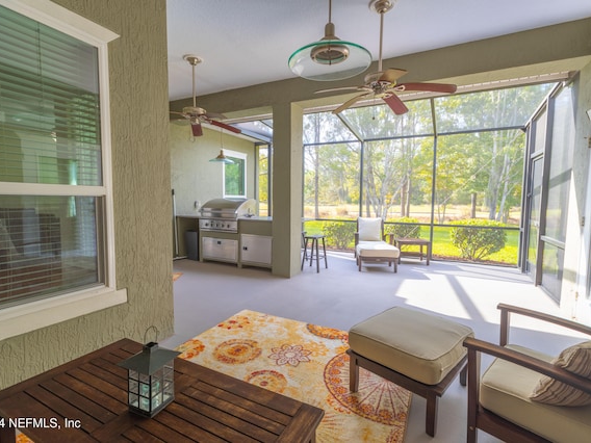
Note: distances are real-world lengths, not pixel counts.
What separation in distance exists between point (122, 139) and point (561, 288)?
5.01m

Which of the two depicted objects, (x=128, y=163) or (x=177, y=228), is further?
(x=177, y=228)

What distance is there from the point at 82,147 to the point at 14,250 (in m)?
0.78

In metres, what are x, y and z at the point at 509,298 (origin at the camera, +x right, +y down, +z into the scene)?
(2.89, 1.05, 3.78)

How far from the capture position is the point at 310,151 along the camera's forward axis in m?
8.03

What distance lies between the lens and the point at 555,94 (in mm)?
4015

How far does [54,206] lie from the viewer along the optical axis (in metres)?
1.92

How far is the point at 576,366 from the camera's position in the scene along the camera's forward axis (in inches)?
42.3

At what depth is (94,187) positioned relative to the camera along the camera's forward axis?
2.07 m

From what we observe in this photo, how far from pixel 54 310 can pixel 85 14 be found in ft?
6.54

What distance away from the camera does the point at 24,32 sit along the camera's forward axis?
1742 mm

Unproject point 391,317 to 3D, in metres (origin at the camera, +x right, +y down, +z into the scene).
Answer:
(0.68, 0.68, 1.99)

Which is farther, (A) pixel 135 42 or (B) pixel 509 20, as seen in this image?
(B) pixel 509 20

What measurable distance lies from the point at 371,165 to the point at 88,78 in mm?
6680

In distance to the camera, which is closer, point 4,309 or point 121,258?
point 4,309

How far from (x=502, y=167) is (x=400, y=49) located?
449 centimetres

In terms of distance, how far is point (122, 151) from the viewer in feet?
7.29

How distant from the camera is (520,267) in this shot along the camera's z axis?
17.4 feet

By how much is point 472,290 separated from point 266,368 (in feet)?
11.1

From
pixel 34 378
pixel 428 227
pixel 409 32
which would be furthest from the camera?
pixel 428 227

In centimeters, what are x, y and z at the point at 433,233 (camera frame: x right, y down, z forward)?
(320, 28, 651)

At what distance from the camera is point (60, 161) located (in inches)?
75.9

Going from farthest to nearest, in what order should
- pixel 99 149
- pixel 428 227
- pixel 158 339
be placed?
pixel 428 227, pixel 158 339, pixel 99 149
